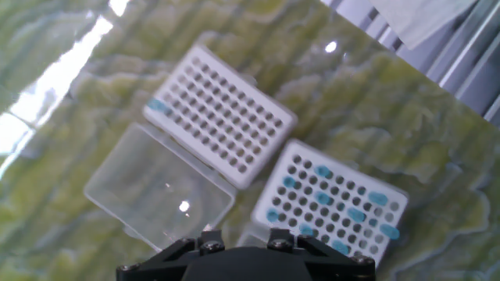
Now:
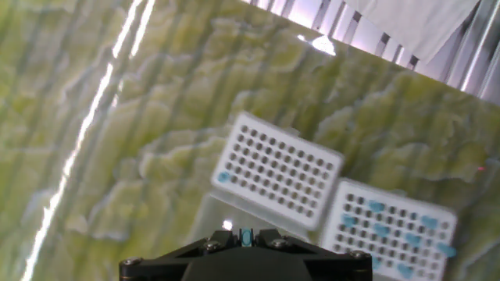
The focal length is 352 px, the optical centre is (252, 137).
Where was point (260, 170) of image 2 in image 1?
[201, 110]
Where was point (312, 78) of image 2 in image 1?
[286, 35]
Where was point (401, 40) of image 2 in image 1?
[389, 19]
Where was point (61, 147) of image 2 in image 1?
out of view
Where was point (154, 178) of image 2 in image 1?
[85, 100]
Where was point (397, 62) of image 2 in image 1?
[380, 41]
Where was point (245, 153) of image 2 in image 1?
[190, 87]
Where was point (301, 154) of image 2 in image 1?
[250, 103]
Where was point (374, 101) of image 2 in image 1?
[346, 76]
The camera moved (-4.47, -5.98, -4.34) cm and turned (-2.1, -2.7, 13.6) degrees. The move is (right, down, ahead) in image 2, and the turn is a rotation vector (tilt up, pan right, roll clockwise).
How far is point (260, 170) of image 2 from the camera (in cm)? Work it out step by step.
In image 1: (201, 110)
Lens distortion: small
Without the rotation = (201, 110) rotated by (2.1, 2.7, -13.6) degrees = (211, 108)
Parallax in y = 108 - 170 = -62 px
Pixels from centre = 108 - 137 = -29 px
Depth = (focal length * move down - pixels from centre * move ahead) / parallax = (352 * (-5.98) - (-29) * (-4.34)) / (-62) = (-2104.96 - 125.86) / (-62) = -2230.82 / (-62) = 36.0 cm
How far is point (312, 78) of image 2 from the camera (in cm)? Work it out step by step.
In image 1: (286, 35)
Lens distortion: small
Without the rotation = (286, 35) rotated by (2.1, 2.7, -13.6) degrees = (276, 13)
Parallax in y = 13 - 78 = -65 px
Pixels from centre = 13 - 137 = -124 px
Depth = (focal length * move down - pixels from centre * move ahead) / parallax = (352 * (-5.98) - (-124) * (-4.34)) / (-65) = (-2104.96 - 538.16) / (-65) = -2643.12 / (-65) = 40.7 cm
